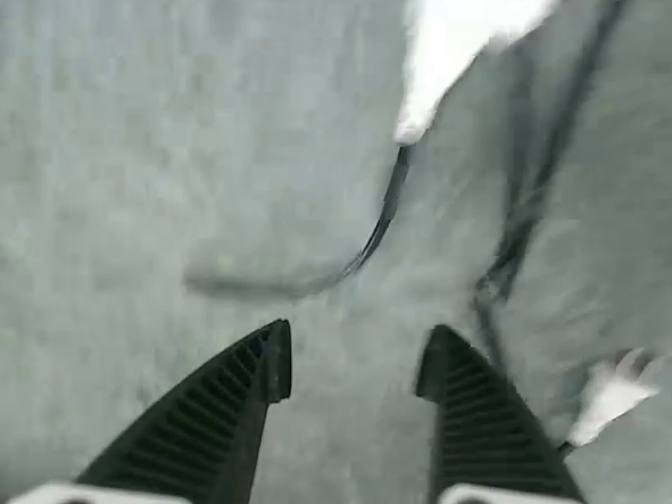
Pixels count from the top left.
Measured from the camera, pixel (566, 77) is 7.1 inches away.
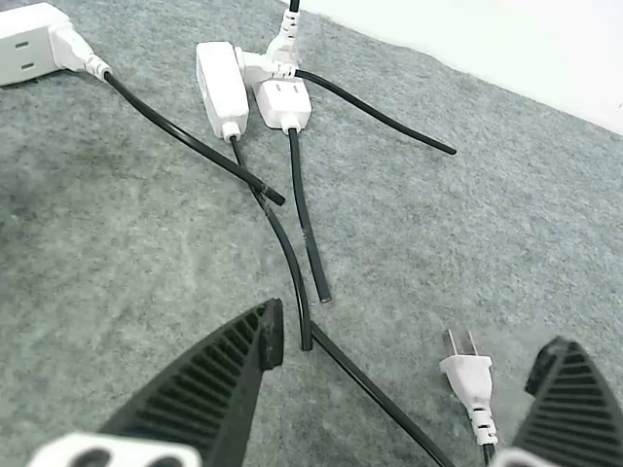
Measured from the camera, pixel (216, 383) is 3.6 inches away.
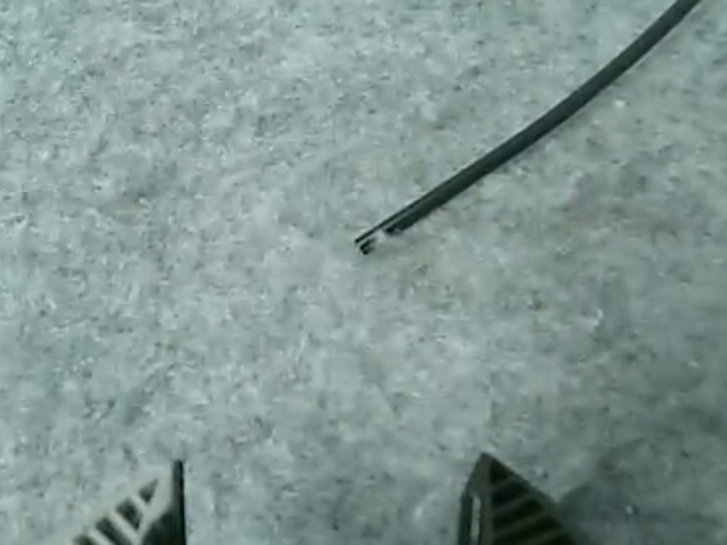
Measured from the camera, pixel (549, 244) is 7.6 inches away.
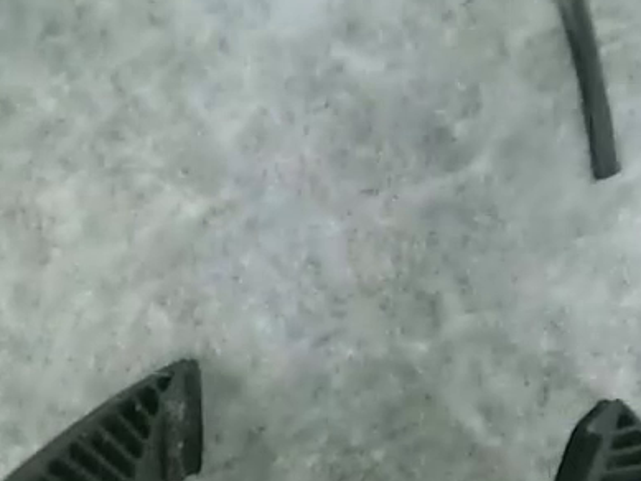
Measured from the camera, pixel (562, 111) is 6.7 inches away.
